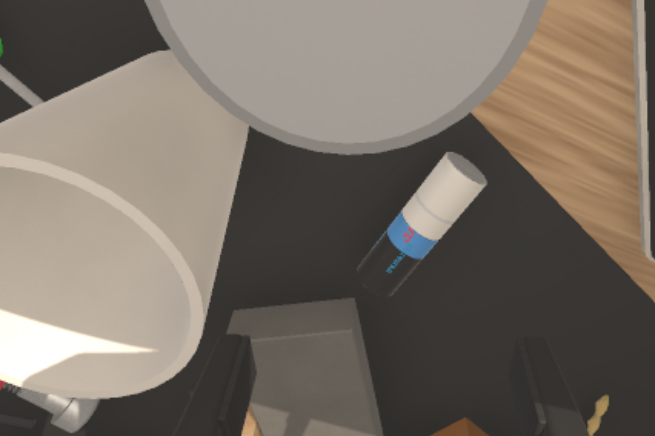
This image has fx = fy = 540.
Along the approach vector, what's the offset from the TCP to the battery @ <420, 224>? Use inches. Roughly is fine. 5 in
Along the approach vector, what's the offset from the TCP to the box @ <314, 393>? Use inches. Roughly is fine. 4 in
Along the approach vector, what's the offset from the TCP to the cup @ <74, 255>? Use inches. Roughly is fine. 3 in
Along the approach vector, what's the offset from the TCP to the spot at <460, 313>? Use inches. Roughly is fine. 5 in
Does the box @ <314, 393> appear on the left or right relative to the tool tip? Left
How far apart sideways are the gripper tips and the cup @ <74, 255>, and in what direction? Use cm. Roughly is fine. Left: 10 cm
